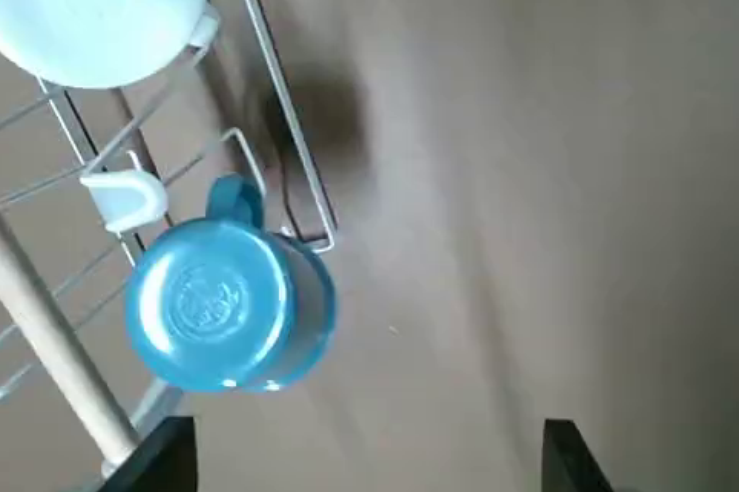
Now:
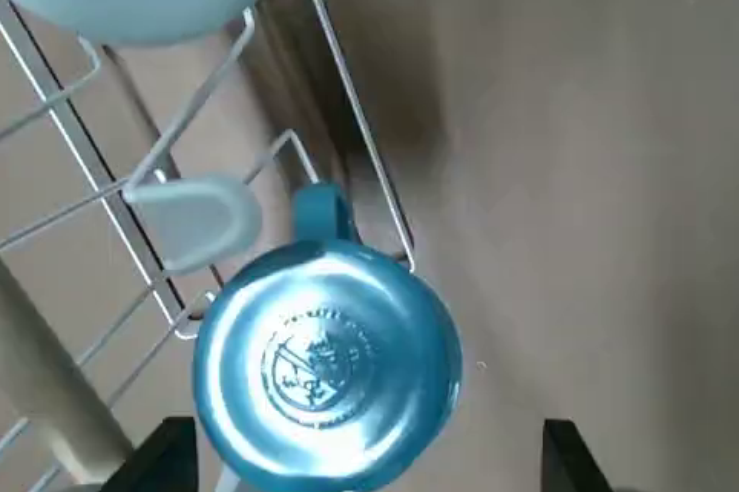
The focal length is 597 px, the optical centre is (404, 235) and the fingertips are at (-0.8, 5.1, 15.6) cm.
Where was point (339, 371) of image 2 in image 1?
[225, 305]
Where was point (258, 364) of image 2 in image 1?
[166, 297]
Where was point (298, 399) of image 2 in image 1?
[192, 325]
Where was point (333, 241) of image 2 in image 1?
[228, 220]
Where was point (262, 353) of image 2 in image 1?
[170, 290]
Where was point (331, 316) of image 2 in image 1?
[221, 270]
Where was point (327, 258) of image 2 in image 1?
[221, 231]
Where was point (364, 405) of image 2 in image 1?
[241, 328]
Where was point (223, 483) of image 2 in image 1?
[155, 386]
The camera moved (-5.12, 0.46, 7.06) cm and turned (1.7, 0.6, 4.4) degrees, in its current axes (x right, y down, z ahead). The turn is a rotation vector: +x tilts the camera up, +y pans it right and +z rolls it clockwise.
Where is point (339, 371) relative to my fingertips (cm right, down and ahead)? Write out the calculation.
Match in image 1: (225, 305)
Lens distortion: small
With the camera's turn undone = (225, 305) rotated by (-1.7, -0.6, -4.4) degrees = (224, 337)
Disparity in x = 224 - 339 = -115 px
Pixels from centre = 224 - 404 = -180 px
Depth = (focal length * move right - pixels from centre * move ahead) / disparity = (597 * (-5.12) - (-180) * 7.06) / (-115) = (-3056.64 - (-1270.8)) / (-115) = -1785.84 / (-115) = 15.5 cm
Right of the camera = (x - centre x) * depth / focal length = (339 - 404) * 15.5 / 597 = -1.7 cm
Down from the camera = (y - centre y) * depth / focal length = (371 - 235) * 15.5 / 597 = 3.5 cm
Offset = (right, down, depth) - fingertips = (-1.7, 3.5, 15.5) - (-0.8, 5.1, 15.6) = (-0.9, -1.6, -0.1) cm
Is that point where the fingertips would close? maybe
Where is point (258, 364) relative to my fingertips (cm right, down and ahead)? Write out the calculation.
Match in image 1: (166, 297)
Lens distortion: small
With the camera's turn undone = (166, 297) rotated by (-1.7, -0.6, -4.4) degrees = (164, 334)
Disparity in x = 164 - 258 = -94 px
Pixels from centre = 164 - 404 = -240 px
Depth = (focal length * move right - pixels from centre * move ahead) / disparity = (597 * (-5.12) - (-240) * 7.06) / (-94) = (-3056.64 - (-1694.4)) / (-94) = -1362.24 / (-94) = 14.5 cm
Right of the camera = (x - centre x) * depth / focal length = (258 - 404) * 14.5 / 597 = -3.5 cm
Down from the camera = (y - centre y) * depth / focal length = (364 - 235) * 14.5 / 597 = 3.1 cm
Offset = (right, down, depth) - fingertips = (-3.5, 3.1, 14.5) - (-0.8, 5.1, 15.6) = (-2.7, -2.0, -1.1) cm
Is that point where the fingertips would close? no
